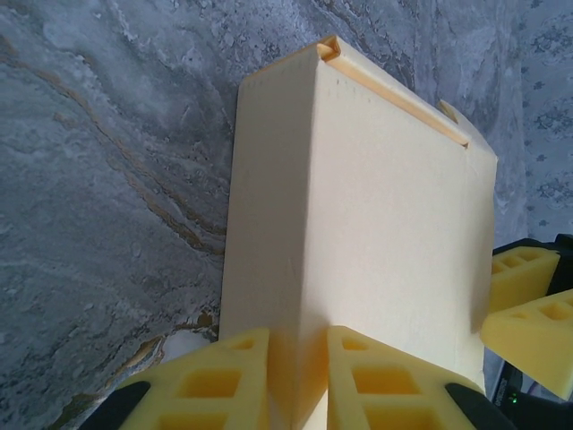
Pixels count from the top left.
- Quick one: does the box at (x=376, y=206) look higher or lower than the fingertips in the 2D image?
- The box at (x=376, y=206) is higher in the 2D image.
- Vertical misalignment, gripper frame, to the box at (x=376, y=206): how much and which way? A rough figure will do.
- In the gripper frame, the vertical correction needed to align with the box at (x=376, y=206) is 28 mm up.
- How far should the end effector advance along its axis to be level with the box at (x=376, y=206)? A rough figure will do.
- The box at (x=376, y=206) lies ahead of the gripper tips, along the gripper axis, by 30 mm.
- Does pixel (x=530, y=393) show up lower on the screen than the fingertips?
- Yes.
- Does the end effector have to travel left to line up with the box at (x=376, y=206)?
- No.
